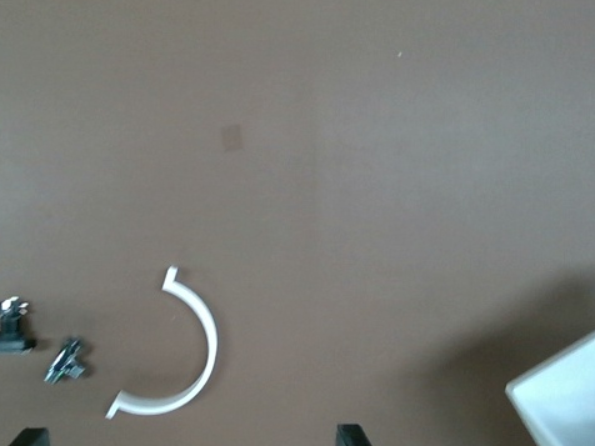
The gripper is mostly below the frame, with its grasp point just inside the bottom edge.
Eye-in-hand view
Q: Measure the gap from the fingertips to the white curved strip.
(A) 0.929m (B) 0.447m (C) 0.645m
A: (B)
